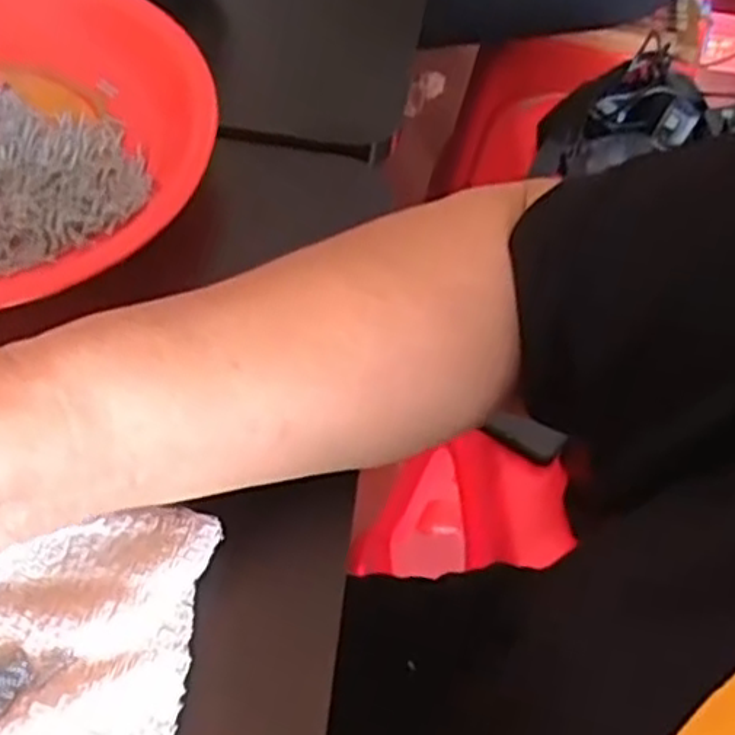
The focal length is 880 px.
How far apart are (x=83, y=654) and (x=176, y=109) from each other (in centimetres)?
27.4

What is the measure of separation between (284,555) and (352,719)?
17.8cm

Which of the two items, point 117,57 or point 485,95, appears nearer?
point 117,57

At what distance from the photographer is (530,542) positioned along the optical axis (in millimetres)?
655

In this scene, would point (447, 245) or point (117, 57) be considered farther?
point (117, 57)

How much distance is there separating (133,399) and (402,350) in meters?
0.102

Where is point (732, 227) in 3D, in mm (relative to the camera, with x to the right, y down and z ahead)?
(112, -42, 290)

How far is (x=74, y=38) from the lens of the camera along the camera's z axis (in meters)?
0.463

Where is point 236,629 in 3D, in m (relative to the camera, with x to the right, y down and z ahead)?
(-0.046, 0.093, 0.301)

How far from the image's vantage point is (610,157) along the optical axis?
0.879 metres

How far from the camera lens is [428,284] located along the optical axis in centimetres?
31.4

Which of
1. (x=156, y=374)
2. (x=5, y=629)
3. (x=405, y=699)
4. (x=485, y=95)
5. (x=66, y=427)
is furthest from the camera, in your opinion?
(x=485, y=95)

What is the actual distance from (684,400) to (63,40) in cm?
35.7

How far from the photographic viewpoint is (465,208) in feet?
1.131

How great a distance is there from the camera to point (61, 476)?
0.224 meters

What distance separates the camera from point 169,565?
28.5cm

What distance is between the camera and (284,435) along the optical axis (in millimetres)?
283

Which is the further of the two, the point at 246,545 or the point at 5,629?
the point at 246,545

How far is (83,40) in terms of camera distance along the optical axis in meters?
0.462

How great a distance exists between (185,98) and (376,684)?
0.316m

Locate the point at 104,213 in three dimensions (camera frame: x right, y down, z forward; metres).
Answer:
(-0.122, -0.070, 0.409)

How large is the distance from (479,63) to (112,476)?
1.064 metres

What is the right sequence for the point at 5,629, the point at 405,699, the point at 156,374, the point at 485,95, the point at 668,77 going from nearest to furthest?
the point at 156,374 → the point at 5,629 → the point at 405,699 → the point at 668,77 → the point at 485,95
